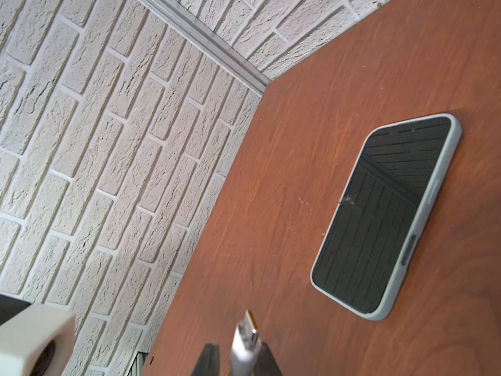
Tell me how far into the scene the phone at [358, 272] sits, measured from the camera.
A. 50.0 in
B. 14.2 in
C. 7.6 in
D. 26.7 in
C.
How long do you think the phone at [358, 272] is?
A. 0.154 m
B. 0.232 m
A.
